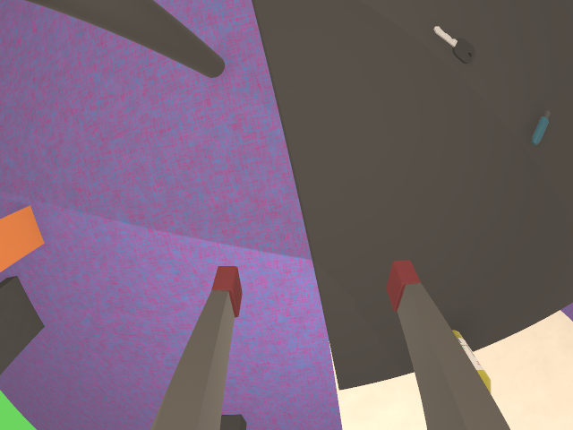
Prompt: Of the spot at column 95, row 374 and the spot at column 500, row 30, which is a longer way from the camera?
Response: Probably the spot at column 95, row 374.

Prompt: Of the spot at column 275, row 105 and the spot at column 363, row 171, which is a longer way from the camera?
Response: Probably the spot at column 275, row 105.

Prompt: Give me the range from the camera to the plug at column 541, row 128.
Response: Its depth is about 20.4 centimeters.

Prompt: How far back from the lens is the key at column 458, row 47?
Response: I'd say 19.2 centimeters.

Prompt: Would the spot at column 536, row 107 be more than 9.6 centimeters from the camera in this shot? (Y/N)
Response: Y.

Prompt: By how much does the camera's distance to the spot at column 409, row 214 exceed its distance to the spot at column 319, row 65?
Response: Looks like 3.7 centimeters.

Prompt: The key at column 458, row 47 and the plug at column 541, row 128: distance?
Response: ~12.3 centimeters

